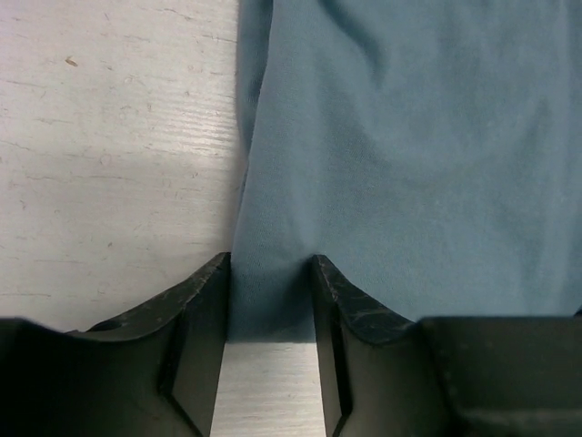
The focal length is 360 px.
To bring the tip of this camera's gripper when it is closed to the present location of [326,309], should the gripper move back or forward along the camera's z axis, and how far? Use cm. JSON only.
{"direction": "back", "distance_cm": 4.5}

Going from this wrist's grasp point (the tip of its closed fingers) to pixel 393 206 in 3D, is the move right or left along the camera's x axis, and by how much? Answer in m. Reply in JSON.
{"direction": "right", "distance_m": 0.055}

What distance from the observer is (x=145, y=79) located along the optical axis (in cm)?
13.4

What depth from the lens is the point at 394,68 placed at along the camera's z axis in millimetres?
154

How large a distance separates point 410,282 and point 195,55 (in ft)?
0.449

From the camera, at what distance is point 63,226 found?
13.3cm

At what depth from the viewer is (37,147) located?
127 mm

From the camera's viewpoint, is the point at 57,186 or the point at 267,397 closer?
the point at 57,186

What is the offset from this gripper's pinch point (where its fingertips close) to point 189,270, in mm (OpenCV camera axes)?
(-34, 4, -1)

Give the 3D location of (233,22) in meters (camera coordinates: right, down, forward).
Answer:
(-0.020, -0.079, 0.141)

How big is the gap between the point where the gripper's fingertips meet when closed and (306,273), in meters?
0.016

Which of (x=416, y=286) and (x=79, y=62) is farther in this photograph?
(x=416, y=286)

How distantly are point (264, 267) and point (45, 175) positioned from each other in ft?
0.287

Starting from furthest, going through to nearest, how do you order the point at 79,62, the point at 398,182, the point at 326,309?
the point at 398,182 → the point at 79,62 → the point at 326,309

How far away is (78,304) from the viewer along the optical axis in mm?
138

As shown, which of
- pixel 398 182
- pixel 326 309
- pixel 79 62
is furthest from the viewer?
pixel 398 182

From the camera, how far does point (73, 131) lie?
130mm

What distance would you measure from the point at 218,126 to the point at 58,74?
5.9cm

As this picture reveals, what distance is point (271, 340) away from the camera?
156 mm

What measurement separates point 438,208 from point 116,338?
0.494ft

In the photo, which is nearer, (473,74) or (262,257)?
(262,257)

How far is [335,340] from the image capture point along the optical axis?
88 mm

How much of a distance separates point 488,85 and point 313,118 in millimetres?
91

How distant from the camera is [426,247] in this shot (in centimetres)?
16.9

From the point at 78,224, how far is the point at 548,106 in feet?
0.727

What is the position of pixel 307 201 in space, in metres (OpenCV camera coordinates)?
(0.010, -0.008, 0.147)

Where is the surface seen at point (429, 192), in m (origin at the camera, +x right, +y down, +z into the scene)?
(0.068, -0.014, 0.165)
